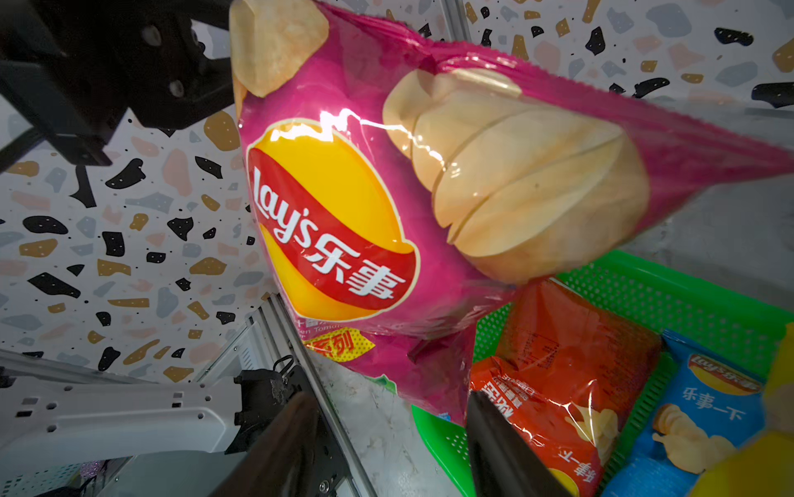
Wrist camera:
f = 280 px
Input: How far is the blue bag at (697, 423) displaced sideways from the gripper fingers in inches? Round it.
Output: right: 9
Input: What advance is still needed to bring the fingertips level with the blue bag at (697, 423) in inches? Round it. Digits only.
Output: 3
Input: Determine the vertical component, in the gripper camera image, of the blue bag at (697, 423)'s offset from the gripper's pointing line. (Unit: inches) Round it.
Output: down: 5
